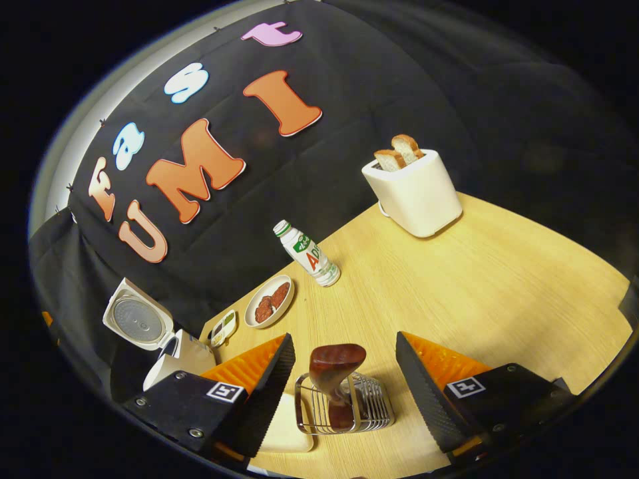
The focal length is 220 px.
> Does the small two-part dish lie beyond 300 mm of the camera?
yes
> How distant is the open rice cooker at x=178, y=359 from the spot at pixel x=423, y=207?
around 655 mm
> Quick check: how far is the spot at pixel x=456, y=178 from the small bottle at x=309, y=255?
around 694 mm
